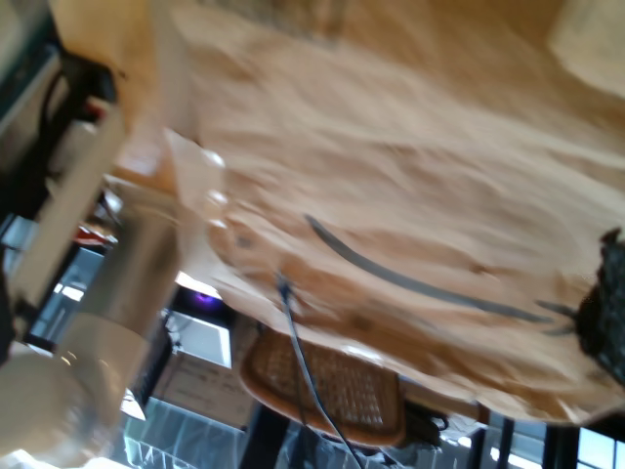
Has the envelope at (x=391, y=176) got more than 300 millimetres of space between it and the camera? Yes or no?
yes
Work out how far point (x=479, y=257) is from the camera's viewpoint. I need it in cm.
49.9 centimetres
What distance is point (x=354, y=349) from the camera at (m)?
0.705 metres
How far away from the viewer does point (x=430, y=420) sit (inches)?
87.2 inches
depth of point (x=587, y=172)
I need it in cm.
36.0 centimetres
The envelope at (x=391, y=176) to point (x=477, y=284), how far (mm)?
163 millimetres
